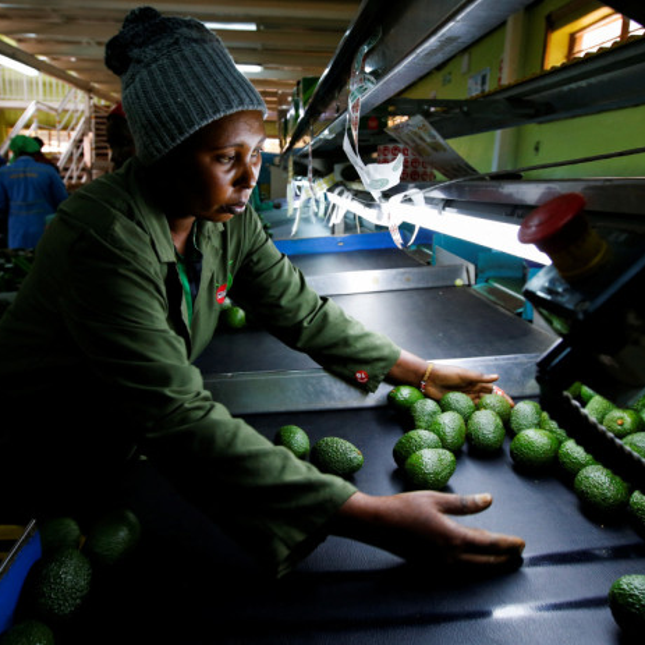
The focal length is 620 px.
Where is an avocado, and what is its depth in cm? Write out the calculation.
Position in the image: (56, 585)
Opposite edges: (28, 616), (84, 555)
Span in the image = sqrt((84 - 28)^2 + (616 - 555)^2) = 83 px
Actual span: about 10.4 cm
Distance = focal length * actual span / span in the image = 620 * 10.4 / 83 = 77.7 cm
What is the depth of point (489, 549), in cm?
79.1
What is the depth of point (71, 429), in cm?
99.6
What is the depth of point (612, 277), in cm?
48.6
